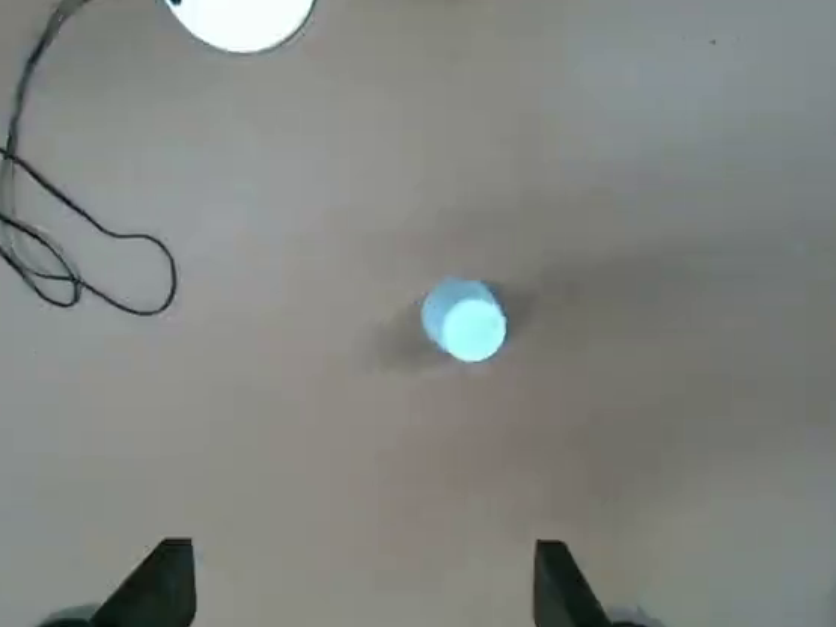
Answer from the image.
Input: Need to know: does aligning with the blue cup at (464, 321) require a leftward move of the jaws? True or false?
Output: false
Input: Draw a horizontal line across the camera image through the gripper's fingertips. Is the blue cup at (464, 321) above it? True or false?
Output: true
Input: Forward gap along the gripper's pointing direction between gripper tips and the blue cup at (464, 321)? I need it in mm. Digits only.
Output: 360
